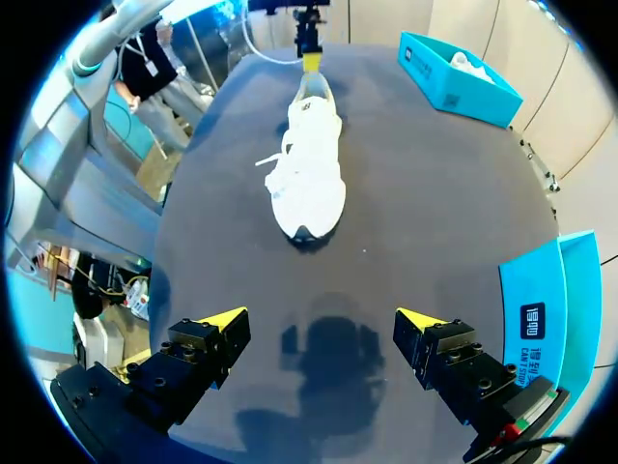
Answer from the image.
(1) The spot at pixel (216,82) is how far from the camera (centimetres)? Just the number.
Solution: 158.0
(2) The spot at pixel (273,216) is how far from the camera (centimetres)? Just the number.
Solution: 31.1
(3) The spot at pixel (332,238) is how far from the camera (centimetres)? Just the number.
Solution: 29.2
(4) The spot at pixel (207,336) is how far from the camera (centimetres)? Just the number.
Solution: 6.4
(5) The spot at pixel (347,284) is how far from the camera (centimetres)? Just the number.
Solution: 26.9
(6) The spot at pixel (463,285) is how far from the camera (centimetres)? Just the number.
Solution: 25.3
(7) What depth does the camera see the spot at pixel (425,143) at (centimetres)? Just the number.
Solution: 34.9
